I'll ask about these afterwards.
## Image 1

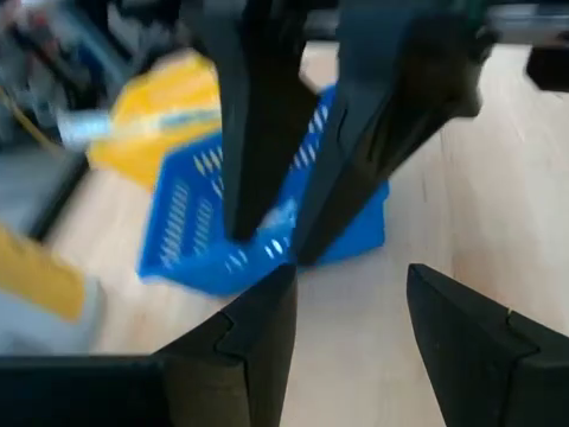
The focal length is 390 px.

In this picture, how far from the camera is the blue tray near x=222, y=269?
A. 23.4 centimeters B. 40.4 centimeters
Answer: A
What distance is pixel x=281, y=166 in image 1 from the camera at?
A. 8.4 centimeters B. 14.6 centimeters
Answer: B
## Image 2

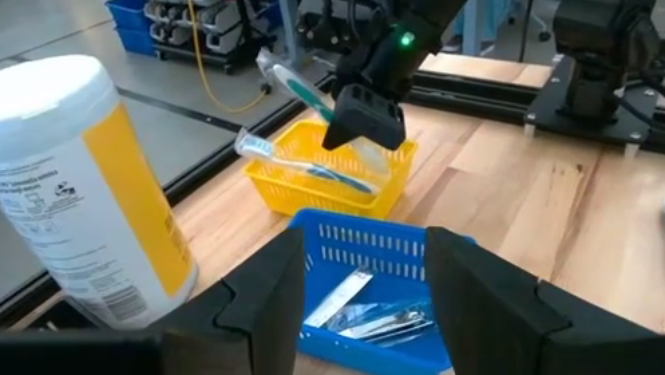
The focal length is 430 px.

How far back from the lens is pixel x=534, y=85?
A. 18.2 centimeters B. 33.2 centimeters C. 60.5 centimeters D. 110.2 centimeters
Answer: C
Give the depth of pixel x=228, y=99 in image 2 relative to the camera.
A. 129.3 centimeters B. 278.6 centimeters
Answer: B
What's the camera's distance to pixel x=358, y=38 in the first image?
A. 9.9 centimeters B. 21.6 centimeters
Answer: A
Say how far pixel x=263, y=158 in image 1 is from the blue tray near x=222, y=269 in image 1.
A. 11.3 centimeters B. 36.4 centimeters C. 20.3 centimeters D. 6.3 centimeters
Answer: A
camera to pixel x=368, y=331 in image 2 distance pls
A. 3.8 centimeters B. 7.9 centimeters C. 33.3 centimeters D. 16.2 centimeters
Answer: C
